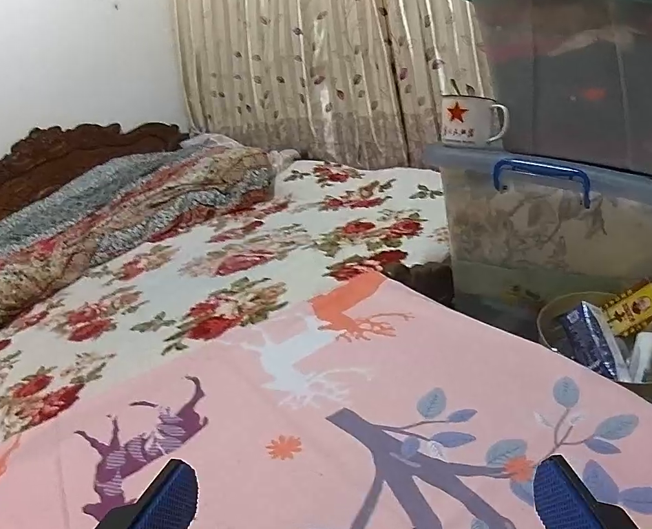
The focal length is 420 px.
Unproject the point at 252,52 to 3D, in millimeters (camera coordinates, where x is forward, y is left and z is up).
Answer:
(1825, 365, 1026)

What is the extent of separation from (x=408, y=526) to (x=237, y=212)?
140.5 centimetres

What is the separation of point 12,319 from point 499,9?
58.03 inches

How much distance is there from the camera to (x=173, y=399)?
46.0 centimetres

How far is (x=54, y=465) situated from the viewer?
0.369m

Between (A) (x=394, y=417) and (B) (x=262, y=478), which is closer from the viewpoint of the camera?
(B) (x=262, y=478)

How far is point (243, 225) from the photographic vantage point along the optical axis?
1.367 metres

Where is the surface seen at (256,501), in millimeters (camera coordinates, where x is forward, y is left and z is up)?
(297, 60, -186)

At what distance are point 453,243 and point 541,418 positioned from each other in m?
0.461

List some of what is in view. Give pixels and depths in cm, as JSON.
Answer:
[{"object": "pink sheet", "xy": [448, 383], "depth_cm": 39.9}, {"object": "enamel mug", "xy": [472, 120], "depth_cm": 63.1}, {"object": "floral bedspread", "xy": [215, 272], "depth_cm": 102.1}]

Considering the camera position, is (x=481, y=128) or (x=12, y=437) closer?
(x=12, y=437)

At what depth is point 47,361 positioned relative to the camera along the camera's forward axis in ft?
2.503

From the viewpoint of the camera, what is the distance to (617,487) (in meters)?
0.236

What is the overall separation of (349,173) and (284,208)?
1.071 feet

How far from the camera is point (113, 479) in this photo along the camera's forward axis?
1.113 ft

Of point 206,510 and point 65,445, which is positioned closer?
point 206,510

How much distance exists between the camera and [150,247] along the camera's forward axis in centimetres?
137.3

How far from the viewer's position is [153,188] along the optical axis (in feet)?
5.779
